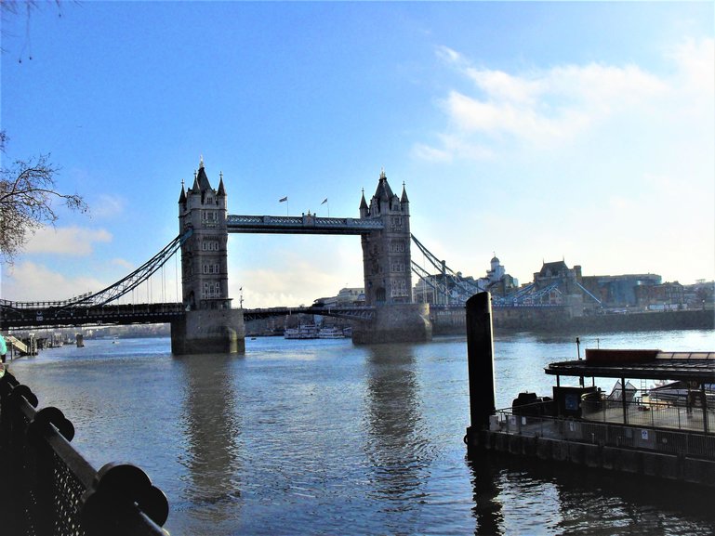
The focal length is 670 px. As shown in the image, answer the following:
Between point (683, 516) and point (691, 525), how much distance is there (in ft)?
1.86

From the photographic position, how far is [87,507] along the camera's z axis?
107 inches

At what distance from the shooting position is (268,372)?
59.3 m

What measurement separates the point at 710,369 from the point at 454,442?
9.14 meters

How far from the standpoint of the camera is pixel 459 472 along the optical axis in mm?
19422

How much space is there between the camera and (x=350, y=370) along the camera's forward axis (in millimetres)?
57719

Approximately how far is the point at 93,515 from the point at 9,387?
5790 millimetres

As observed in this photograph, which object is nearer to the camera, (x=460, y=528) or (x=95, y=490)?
(x=95, y=490)

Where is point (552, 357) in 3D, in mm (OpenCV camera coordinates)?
(17920, 8192, 61094)

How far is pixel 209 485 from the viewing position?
62.0ft

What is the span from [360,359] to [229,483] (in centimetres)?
5240

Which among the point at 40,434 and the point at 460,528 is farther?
the point at 460,528

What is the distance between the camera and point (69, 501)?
3861 mm

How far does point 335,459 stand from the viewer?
21.6 metres

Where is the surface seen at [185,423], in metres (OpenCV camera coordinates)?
(-7.85, 7.09, 30.39)

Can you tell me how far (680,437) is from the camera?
1683cm

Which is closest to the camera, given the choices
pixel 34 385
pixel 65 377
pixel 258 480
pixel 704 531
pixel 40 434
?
pixel 40 434

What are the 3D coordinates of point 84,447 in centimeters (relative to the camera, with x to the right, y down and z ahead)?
(-1024, 672, 2494)

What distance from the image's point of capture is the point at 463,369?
52469 mm

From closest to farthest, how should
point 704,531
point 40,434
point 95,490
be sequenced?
point 95,490 < point 40,434 < point 704,531

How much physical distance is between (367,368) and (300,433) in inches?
1268

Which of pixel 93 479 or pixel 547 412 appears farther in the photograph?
pixel 547 412

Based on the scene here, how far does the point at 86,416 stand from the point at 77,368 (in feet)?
148
